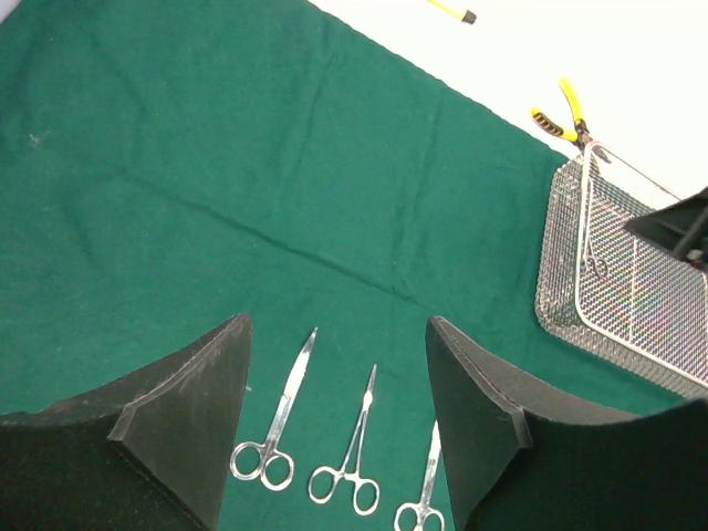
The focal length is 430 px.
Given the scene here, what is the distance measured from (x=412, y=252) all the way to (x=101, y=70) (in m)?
0.341

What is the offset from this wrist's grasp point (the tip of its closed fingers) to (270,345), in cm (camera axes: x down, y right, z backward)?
(4.7, -7.0, -23.3)

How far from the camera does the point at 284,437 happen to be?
0.367 m

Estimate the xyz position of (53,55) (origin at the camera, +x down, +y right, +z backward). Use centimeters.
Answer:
(-18.9, -26.6, -37.5)

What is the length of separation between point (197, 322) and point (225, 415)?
26.3 cm

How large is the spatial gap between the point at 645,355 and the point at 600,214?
0.218m

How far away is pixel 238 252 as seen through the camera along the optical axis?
0.392 metres

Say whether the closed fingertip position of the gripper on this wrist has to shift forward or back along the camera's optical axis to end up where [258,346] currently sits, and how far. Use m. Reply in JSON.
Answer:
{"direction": "forward", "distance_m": 0.229}

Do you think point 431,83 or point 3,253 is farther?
point 431,83

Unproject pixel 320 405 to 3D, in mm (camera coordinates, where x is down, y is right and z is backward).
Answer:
(119, -33, -385)

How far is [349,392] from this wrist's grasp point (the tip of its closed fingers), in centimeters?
26.6

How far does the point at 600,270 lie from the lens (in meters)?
0.569

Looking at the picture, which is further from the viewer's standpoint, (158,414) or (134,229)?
(134,229)

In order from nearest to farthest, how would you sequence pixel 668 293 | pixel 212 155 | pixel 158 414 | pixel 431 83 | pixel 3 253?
pixel 158 414 → pixel 3 253 → pixel 212 155 → pixel 431 83 → pixel 668 293

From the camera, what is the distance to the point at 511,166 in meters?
0.556

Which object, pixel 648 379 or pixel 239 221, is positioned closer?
pixel 239 221

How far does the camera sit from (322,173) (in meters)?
0.446

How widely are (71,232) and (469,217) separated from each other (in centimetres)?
39.6

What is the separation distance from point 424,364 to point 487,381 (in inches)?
13.99

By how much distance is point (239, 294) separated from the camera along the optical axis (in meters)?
0.383

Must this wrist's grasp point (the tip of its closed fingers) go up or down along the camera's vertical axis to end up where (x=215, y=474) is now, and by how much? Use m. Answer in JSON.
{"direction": "down", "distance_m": 0.034}

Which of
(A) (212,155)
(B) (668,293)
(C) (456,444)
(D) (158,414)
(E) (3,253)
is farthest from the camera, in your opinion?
(B) (668,293)

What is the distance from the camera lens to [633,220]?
46.4 centimetres

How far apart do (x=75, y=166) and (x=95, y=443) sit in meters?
0.374

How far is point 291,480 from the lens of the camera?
1.182 ft

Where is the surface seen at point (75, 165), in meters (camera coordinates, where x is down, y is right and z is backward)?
(-0.088, -0.236, -0.359)

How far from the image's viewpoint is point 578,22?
0.706 metres
